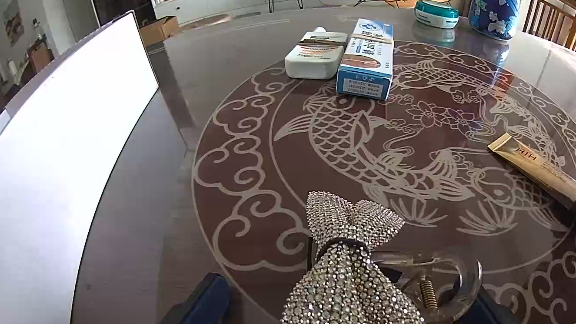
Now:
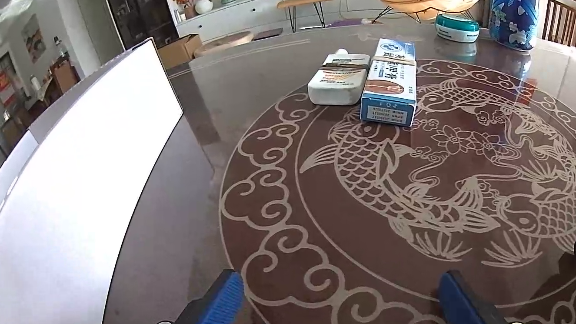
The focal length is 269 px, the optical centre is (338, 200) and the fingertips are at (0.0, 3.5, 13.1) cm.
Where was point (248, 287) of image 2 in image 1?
[220, 253]
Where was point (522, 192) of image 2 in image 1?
[496, 166]
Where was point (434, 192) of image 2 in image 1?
[409, 161]
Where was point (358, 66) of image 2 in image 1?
[335, 43]
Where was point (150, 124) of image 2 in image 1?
[125, 96]
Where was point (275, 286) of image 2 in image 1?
[248, 250]
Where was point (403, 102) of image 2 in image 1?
[379, 76]
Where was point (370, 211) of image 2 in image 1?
[344, 177]
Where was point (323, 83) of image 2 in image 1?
[300, 57]
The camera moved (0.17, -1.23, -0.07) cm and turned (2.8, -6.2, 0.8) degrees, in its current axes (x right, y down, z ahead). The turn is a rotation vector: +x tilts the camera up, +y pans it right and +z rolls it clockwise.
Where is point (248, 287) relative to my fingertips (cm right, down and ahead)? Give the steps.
Same point in image 1: (220, 253)
Lens distortion: too large to triangulate
Depth ≈ 13.4 cm
Right of the camera ≈ -4.8 cm
Down from the camera ≈ 4.7 cm
From the fingertips = (right, down, depth) − fingertips = (-4.8, 4.7, 13.4) − (0.0, 3.5, 13.1) = (-4.8, 1.2, 0.3) cm
Would closing now pinch that exact spot? maybe
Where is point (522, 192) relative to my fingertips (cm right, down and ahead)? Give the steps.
Same point in image 1: (496, 166)
Lens distortion: too large to triangulate
Depth ≈ 15.2 cm
Right of the camera ≈ 12.5 cm
Down from the camera ≈ -0.5 cm
From the fingertips = (right, down, depth) − fingertips = (12.5, -0.5, 15.2) − (0.0, 3.5, 13.1) = (12.5, -4.0, 2.1) cm
Would closing now pinch that exact spot? no
